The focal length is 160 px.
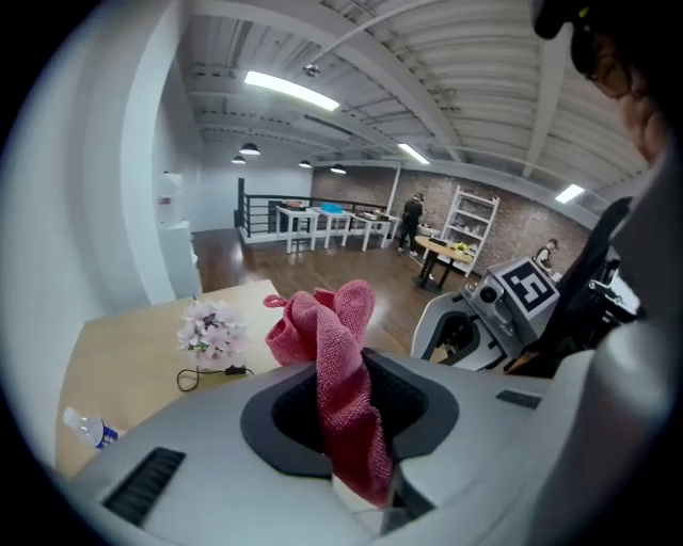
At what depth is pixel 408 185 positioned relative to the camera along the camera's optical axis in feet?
13.94

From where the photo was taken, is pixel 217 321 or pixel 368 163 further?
pixel 368 163

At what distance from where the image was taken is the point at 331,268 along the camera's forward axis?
2674mm

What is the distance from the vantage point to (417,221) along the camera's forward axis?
353.0cm

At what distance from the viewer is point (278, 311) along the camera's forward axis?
62.3 centimetres

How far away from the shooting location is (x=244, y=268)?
2231 millimetres

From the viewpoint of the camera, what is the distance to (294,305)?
0.367ft

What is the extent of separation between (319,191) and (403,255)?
13.488 feet

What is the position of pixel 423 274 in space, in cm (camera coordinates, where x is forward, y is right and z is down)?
(272.6, 144.5, 9.9)

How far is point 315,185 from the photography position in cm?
574.5

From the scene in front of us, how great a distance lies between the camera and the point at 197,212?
347.9 centimetres

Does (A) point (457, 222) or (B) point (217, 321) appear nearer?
(B) point (217, 321)

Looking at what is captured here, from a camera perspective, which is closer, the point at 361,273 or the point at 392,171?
the point at 361,273

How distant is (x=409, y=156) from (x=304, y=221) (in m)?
3.53

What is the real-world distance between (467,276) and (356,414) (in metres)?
4.42

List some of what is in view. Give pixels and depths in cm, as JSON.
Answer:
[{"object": "pink cloth", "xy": [338, 363], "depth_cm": 7.9}]

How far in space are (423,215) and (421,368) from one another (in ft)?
16.00

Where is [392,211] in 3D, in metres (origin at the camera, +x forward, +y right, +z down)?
(4.784, 1.543, -1.816)
